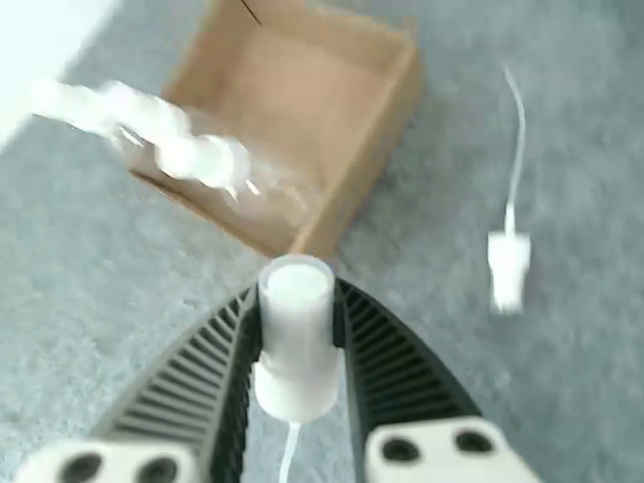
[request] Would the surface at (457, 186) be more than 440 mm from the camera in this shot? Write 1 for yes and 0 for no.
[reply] 0
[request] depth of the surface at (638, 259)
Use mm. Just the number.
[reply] 246
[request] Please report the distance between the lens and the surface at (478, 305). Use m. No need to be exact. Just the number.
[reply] 0.27
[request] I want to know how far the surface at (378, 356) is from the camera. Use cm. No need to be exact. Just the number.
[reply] 10
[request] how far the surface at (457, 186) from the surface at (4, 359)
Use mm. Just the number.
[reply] 395
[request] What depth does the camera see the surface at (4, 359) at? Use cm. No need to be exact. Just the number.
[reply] 39
